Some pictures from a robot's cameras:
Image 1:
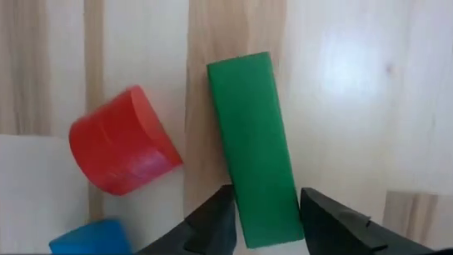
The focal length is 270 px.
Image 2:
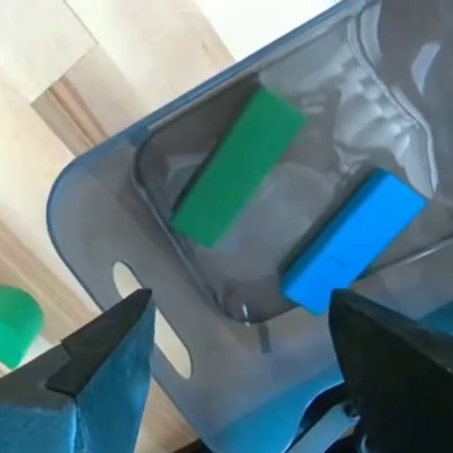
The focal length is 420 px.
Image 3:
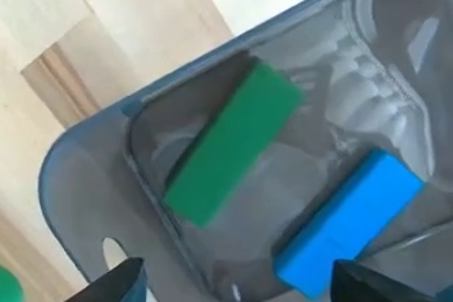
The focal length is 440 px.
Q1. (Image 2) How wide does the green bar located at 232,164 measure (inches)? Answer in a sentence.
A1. Side to side, the width of the green bar located at 232,164 is about 1.0 in.

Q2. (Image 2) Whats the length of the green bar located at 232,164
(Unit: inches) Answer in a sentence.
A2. The physical length of the green bar located at 232,164 comes to roughly 3.0 in.

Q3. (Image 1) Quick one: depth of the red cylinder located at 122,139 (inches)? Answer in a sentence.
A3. The z-distance from the camera to the red cylinder located at 122,139 is 3.9 in.

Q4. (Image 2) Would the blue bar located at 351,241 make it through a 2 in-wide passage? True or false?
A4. true

